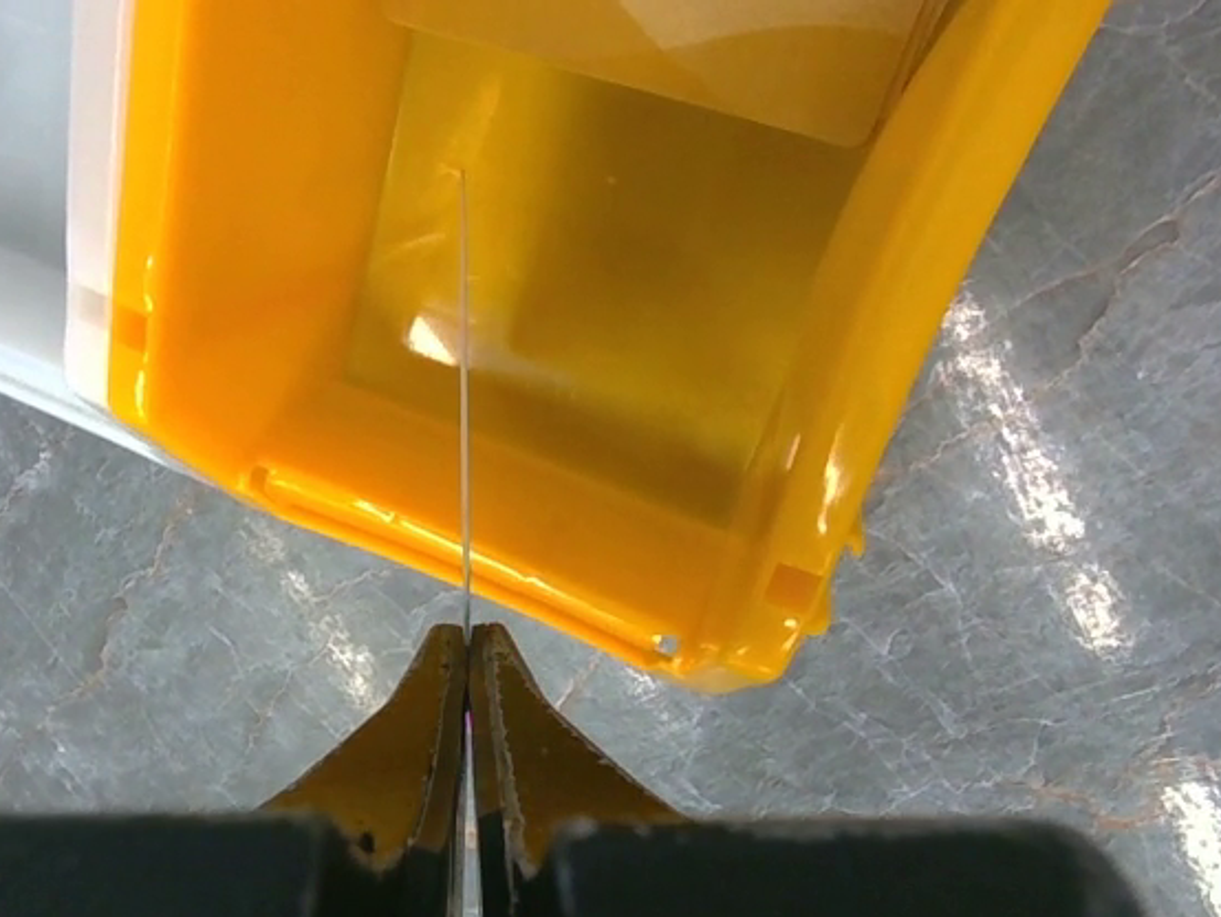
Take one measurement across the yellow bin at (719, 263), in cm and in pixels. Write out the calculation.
Physical size ≈ 12.4 cm
Opposite edges: (113, 344), (928, 344)
Apparent size = 928 − 113 = 815 px
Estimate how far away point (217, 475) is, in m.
0.19
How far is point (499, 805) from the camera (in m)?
0.08
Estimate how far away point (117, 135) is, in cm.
14.4
